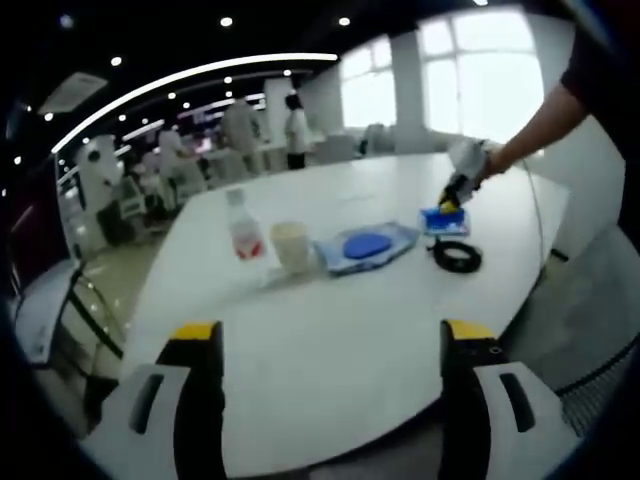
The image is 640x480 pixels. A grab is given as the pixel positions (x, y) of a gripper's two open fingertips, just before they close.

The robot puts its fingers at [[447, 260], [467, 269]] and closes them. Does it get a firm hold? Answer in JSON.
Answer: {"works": false, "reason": "too_narrow"}

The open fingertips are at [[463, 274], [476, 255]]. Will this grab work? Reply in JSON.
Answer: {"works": false, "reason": "finger_hits_object"}

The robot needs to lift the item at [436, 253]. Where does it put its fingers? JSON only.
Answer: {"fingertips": [[461, 252], [479, 277]]}

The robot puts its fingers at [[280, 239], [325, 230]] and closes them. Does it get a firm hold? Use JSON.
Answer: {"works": false, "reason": "finger_hits_object"}

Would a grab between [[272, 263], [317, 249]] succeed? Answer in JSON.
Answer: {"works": false, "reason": "slips"}

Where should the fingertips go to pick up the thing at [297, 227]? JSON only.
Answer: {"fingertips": [[267, 249], [314, 239]]}

